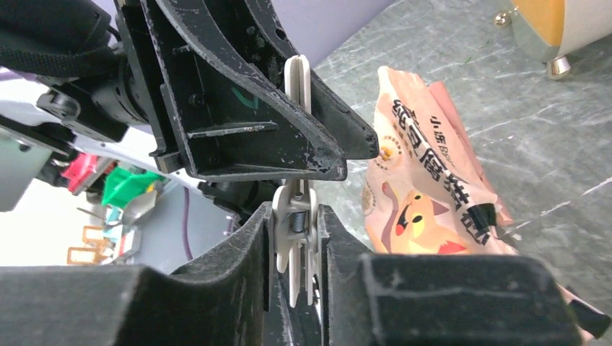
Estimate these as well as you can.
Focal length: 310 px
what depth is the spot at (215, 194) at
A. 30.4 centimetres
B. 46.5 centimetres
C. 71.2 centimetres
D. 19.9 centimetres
B
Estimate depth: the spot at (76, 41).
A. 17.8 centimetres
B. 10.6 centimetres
A
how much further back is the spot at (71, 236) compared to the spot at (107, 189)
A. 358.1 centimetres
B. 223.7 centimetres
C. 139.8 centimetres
C
